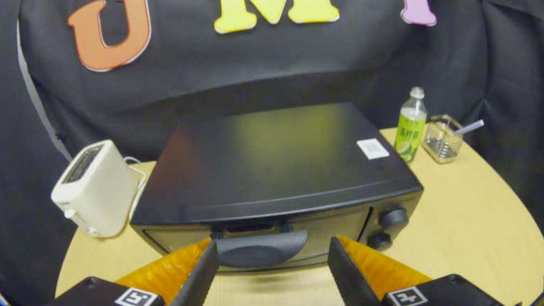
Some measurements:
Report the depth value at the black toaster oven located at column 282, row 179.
About 22.7 centimeters.
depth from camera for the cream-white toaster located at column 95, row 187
It's about 33.4 centimeters away.
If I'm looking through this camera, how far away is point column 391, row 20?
Close to 48.4 centimeters.
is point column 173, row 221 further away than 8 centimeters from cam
Yes
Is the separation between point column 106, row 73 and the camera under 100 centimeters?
Yes
